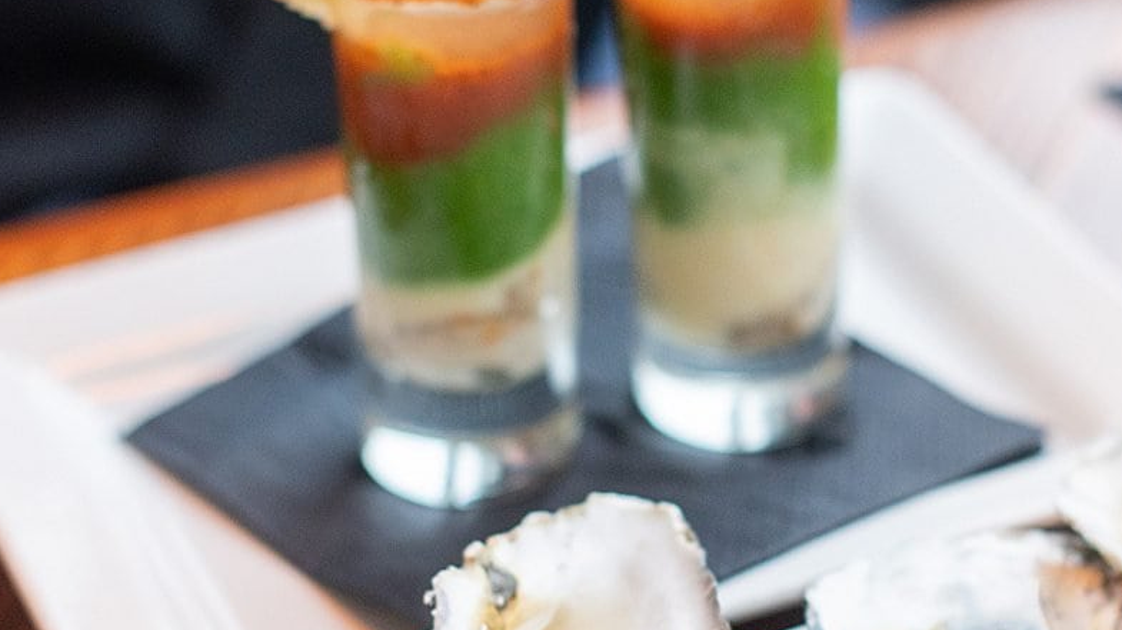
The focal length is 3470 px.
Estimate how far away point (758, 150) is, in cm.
59.0
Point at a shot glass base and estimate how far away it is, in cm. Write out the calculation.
Position in the image: (459, 445)
Opposite edges: (362, 442), (575, 447)
Size in pixels = √((575 - 362)² + (447 - 442)²) = 213 px
True size ≈ 3.7 cm
Depth = focal length · true size / size in pixels = 3470 · 3.7 / 213 = 60.3 cm
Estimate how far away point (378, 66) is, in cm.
56.5
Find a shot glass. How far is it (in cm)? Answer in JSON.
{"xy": [728, 117], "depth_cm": 58.6}
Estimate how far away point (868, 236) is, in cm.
67.4
